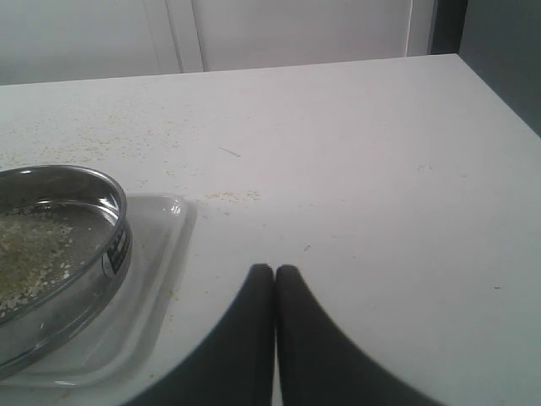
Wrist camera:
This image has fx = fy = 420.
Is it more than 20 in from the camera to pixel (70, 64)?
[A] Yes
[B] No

A

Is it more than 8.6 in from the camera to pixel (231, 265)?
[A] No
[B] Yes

B

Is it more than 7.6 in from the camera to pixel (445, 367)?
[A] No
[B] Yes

B

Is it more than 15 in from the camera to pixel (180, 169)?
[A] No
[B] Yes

B

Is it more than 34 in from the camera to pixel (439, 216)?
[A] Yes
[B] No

B

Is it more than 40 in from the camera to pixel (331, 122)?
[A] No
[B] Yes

A

